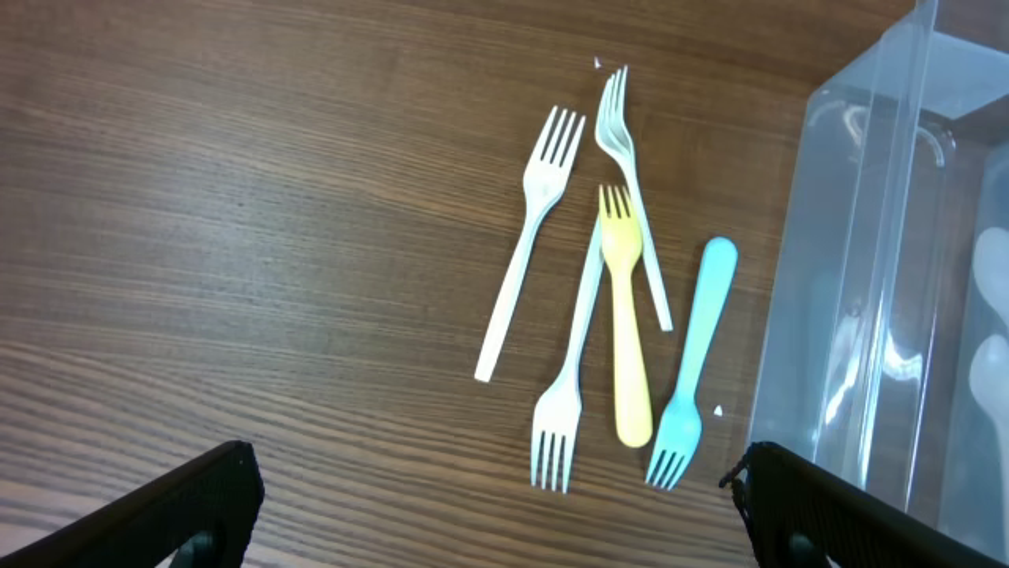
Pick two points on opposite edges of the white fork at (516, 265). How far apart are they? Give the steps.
Physical span ≈ 17.7 cm
Edge pixels: (478, 380), (568, 110)
Span in the image = √((568 − 478)² + (380 − 110)²) = 285 px
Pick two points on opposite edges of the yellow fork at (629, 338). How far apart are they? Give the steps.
Physical span ≈ 15.6 cm
Edge pixels: (617, 188), (638, 446)
Span in the image = √((638 − 617)² + (446 − 188)²) = 259 px
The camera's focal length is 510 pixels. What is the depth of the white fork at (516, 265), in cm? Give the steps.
Distance = focal length × physical span ÷ span in the image = 510 × 17.7 ÷ 285 = 31.7 cm
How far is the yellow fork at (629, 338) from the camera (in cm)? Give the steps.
Distance = focal length × physical span ÷ span in the image = 510 × 15.6 ÷ 259 = 30.7 cm
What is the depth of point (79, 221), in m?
0.294
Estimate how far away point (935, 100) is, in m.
0.329
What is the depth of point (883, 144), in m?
0.259
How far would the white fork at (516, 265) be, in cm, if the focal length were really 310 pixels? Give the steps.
Distance = focal length × physical span ÷ span in the image = 310 × 17.7 ÷ 285 = 19.3 cm
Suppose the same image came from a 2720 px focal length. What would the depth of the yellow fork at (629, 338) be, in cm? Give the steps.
Distance = focal length × physical span ÷ span in the image = 2720 × 15.6 ÷ 259 = 163.8 cm
